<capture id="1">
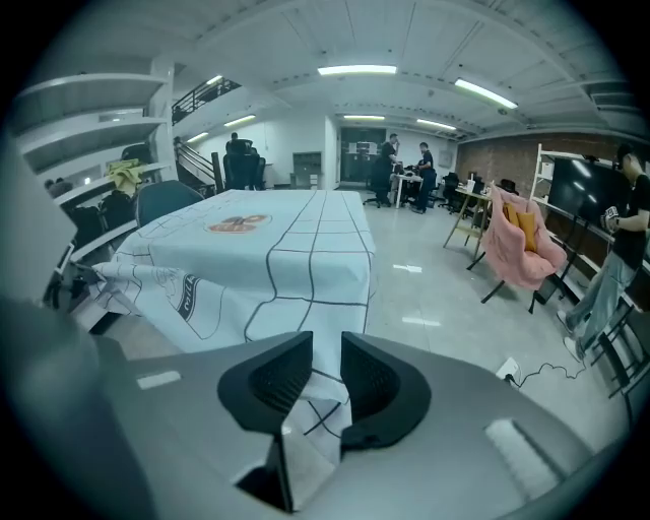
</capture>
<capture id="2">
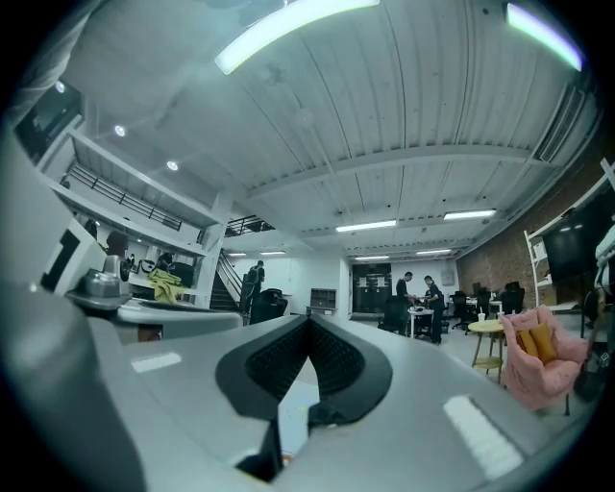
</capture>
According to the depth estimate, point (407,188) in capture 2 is 7.1 feet from the camera.
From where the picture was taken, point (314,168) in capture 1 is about 13.5 feet away.
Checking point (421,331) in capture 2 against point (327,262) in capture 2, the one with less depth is point (421,331) in capture 2.
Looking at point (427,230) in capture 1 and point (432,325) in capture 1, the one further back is point (427,230) in capture 1.
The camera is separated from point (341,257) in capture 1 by 0.6 feet.
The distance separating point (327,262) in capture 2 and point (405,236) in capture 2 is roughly 8.8 feet.
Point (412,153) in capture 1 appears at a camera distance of 14.0 feet.
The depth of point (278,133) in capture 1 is 12.3 feet.
